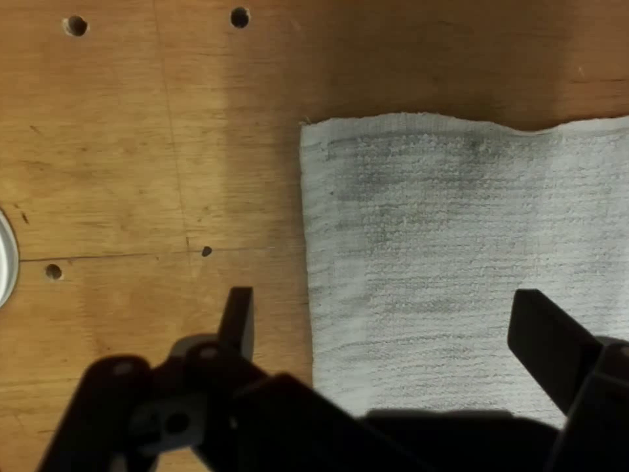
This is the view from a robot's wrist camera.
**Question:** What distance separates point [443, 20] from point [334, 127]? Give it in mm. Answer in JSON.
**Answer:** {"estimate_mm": 70}

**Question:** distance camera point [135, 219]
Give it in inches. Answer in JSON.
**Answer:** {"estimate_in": 10.2}

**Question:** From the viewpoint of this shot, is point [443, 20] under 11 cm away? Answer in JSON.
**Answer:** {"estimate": false}

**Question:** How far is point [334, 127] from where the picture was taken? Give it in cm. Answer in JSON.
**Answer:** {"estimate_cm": 24.5}

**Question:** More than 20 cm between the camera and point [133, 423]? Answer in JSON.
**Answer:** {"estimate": false}

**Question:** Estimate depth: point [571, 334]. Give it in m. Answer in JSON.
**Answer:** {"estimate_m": 0.130}

